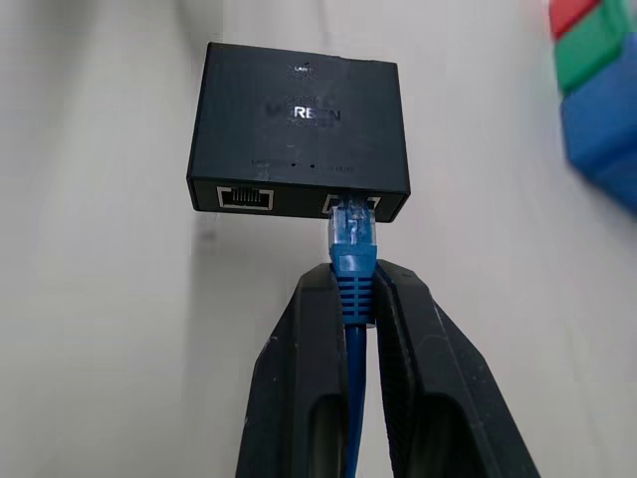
Give me the range from the camera to point (449,361). Answer in a sentence.

It's 6.3 centimeters away.

How far does point (337,322) lie from the point of view of this shot? Tell me briefly.

Approximately 6.9 centimeters.

between point (209,59) and point (497,396) which is further from camera
Answer in a sentence.

Point (209,59) sits farther back.

How much distance separates the camera from point (384,166)? Answer in a sentence.

That's 10.3 centimeters.

Please tell me the depth of point (330,253) as seen from the camera. Answer in a sentence.

The depth is 10.0 centimeters.

Range to point (270,142)? Answer in a sentence.

It's roughly 10.0 centimeters from the lens.

